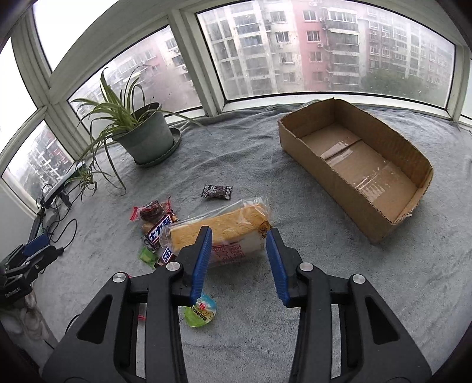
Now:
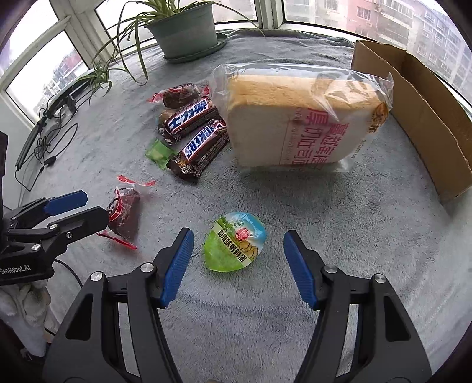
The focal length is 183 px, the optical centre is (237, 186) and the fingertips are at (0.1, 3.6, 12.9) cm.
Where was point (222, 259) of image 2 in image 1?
[195, 320]
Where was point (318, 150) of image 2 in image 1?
[234, 255]
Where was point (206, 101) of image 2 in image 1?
[169, 217]
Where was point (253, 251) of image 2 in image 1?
[210, 314]
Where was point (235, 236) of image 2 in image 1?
[199, 307]
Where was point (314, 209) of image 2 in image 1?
[246, 284]
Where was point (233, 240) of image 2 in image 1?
[198, 310]
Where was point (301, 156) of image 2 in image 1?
[226, 259]
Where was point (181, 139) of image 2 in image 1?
[159, 247]
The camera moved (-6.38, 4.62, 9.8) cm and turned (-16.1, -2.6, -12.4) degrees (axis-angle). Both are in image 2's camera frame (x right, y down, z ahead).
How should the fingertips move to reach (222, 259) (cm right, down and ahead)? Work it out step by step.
Same point in image 1: (195, 320)
Lens distortion: too large to triangulate
Estimated depth: about 12.5 cm
Right of the camera: about -1.0 cm
Down from the camera: about 5.3 cm
From the fingertips = (right, down, depth) - fingertips = (-1.0, 5.3, 12.5) - (0.1, 3.6, 12.9) = (-1.1, 1.7, -0.4) cm
If I closed now, would that point be between the fingertips? maybe
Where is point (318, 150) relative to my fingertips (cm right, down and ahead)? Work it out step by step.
Same point in image 1: (234, 255)
Lens distortion: too large to triangulate
Estimated depth: about 12.2 cm
Right of the camera: about 6.0 cm
Down from the camera: about -2.6 cm
From the fingertips = (right, down, depth) - fingertips = (6.0, -2.6, 12.2) - (0.1, 3.6, 12.9) = (5.9, -6.2, -0.7) cm
If I closed now, would that point be between the fingertips? no
